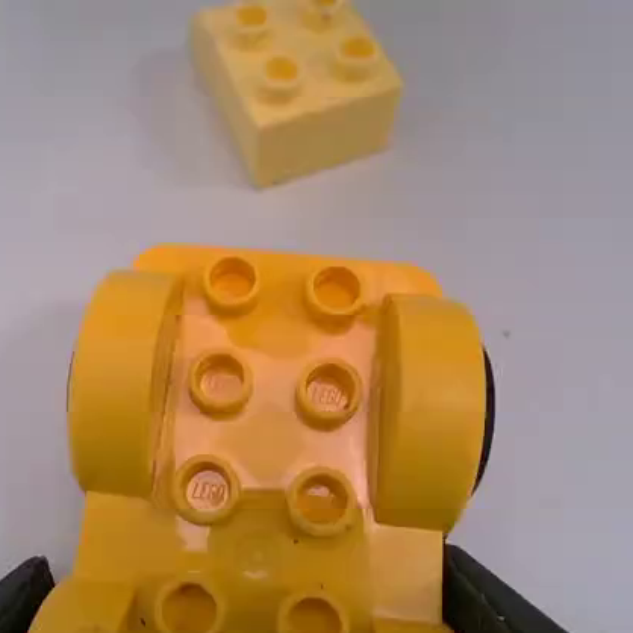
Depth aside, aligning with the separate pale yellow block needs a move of eleven millimetres right and seventy millimetres up.
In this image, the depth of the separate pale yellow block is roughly one hundred fifteen millimetres.
